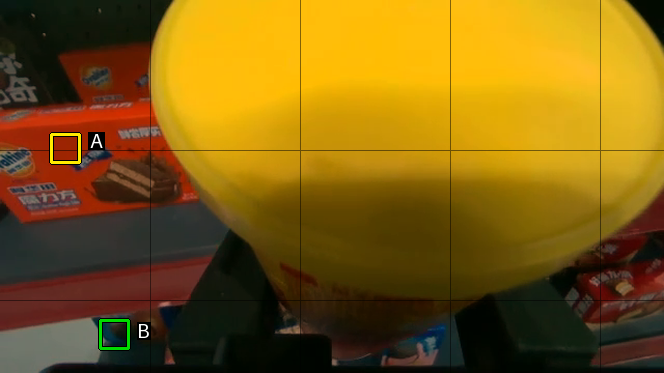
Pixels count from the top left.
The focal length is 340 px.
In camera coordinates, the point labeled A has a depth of 27 cm.
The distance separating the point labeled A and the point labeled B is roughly 42 cm.
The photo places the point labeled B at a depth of 56 cm.
